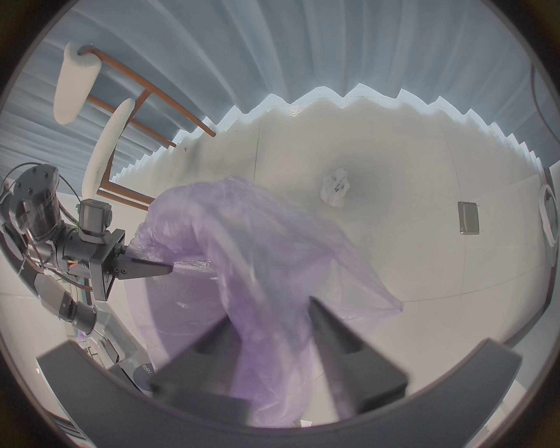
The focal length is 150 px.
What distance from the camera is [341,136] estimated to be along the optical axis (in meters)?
0.488

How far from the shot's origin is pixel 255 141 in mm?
594

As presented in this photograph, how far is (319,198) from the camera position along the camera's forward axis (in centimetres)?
48.8

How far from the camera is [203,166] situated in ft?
2.183

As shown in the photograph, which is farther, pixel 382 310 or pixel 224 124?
pixel 224 124

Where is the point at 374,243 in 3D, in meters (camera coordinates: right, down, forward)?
(0.294, 0.059, 0.420)

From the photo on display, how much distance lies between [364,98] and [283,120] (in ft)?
1.216

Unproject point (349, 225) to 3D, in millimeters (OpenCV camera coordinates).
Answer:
(220, 1, 450)

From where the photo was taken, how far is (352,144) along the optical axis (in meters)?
0.473

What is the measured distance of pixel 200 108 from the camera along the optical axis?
0.524 m

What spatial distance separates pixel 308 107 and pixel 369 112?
0.840 feet

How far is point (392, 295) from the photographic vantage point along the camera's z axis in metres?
0.374

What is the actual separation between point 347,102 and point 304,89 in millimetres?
188

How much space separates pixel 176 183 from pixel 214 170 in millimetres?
284

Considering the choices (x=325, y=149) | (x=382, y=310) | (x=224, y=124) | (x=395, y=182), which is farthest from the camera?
(x=224, y=124)

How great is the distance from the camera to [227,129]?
25.95 inches

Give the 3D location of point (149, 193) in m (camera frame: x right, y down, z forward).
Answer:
(-0.874, -0.213, 0.805)

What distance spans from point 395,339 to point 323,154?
692 mm

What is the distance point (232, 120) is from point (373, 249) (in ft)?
2.754

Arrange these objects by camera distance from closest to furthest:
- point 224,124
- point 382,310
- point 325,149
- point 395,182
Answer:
point 382,310
point 395,182
point 325,149
point 224,124

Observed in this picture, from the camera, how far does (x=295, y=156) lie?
531 mm

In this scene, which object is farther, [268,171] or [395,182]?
[268,171]

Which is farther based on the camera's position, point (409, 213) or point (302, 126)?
point (302, 126)
